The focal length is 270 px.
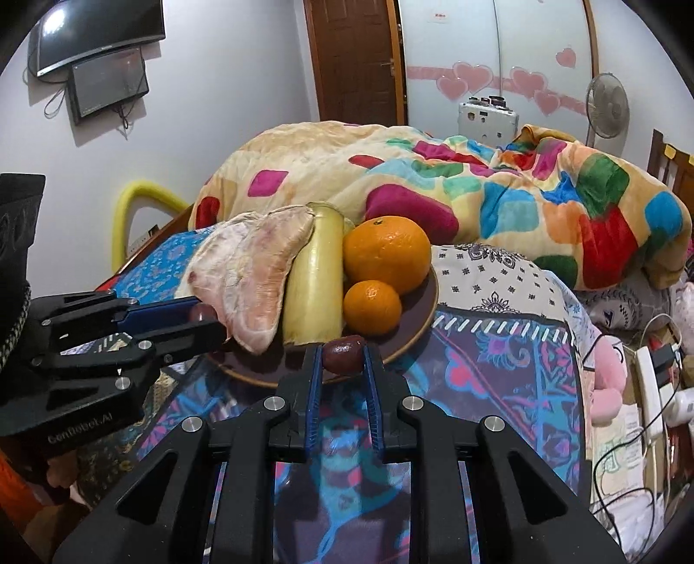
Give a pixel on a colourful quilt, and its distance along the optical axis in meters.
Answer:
(477, 187), 0.420 meters

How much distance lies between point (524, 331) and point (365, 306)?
0.123 m

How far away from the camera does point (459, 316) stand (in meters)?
0.188

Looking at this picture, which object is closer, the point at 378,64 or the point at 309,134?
the point at 309,134

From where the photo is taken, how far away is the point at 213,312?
0.498 ft

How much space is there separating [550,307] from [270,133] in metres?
0.789

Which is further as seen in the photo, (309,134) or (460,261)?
(309,134)

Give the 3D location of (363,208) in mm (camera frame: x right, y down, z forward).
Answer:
(40, -129, 420)

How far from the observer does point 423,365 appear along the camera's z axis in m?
0.159

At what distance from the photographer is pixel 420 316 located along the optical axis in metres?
0.167

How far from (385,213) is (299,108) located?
240.9 centimetres

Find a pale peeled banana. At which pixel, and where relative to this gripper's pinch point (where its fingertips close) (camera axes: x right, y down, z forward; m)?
(317, 278), offset (-0.014, -0.042, 0.031)

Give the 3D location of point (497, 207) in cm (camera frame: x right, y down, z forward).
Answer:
(28.7, -14.6, 41.2)

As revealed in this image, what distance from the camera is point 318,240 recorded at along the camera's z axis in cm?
17.3

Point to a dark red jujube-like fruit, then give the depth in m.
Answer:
(343, 354), 0.116 m

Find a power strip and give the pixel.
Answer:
(649, 391)

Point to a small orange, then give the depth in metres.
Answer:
[373, 306], 0.157 metres

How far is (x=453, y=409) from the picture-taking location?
135 mm

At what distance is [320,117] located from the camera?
236.5 cm

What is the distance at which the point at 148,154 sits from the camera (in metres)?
0.962

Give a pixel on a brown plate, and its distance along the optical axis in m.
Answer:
[417, 321], 0.165 m

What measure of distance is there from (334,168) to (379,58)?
2.233 meters

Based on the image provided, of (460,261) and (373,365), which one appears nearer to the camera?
(373,365)
